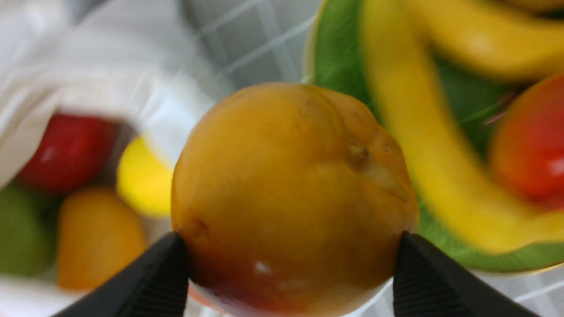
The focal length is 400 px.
- Is the spot near x=17, y=228 more distant from the camera than 10 cm?
- yes
- Between the spot at pixel x=172, y=105 and the spot at pixel x=53, y=214, which is further from where the shot was taken?
- the spot at pixel x=53, y=214
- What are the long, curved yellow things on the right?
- Bananas
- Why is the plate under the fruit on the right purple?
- It isn't purple; it's green.
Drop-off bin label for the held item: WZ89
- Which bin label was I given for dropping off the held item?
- The drop-off bin label for the held item is WZ89.
- The spot at pixel x=37, y=266 is how far from the camera?
- 26.8 cm
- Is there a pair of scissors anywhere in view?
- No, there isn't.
